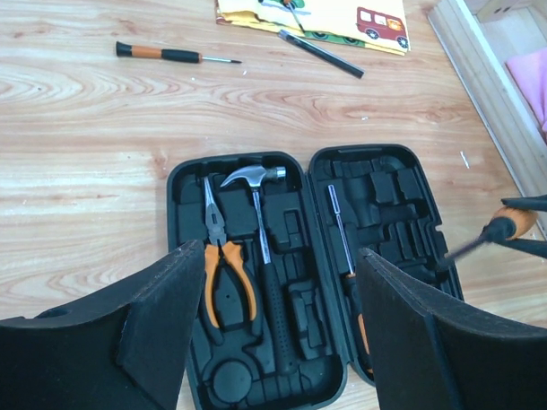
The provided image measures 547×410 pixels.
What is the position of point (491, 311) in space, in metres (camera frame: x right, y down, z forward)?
(0.269, 0.132, 0.420)

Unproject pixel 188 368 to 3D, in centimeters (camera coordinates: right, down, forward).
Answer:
(-7.3, 14.0, 29.7)

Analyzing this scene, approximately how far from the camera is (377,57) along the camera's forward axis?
0.498 meters

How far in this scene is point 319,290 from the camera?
0.352 meters

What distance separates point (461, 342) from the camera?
61mm

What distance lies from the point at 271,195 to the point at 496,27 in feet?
1.686

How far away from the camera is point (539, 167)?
45.5 centimetres

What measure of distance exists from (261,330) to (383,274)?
0.800 ft

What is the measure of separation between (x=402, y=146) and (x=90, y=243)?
35.7 centimetres

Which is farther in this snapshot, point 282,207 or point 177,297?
point 282,207

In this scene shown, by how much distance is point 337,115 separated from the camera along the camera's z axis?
0.452 metres

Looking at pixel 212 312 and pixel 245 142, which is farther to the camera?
pixel 245 142

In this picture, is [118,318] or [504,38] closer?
[118,318]

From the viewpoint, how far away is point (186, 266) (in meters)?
0.124

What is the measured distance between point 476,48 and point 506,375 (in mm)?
564

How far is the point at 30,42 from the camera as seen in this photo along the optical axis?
1.261ft

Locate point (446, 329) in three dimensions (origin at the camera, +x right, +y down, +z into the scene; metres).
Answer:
(0.034, 0.024, 0.067)

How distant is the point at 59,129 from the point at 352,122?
0.338 m

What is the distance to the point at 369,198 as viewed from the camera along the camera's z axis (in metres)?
0.407

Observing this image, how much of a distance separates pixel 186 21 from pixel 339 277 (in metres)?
0.360

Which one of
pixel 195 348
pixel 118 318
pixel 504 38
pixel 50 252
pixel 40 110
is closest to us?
pixel 118 318

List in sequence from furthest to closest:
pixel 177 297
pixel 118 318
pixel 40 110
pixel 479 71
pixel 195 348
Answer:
1. pixel 479 71
2. pixel 40 110
3. pixel 195 348
4. pixel 177 297
5. pixel 118 318

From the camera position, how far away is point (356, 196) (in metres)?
0.407
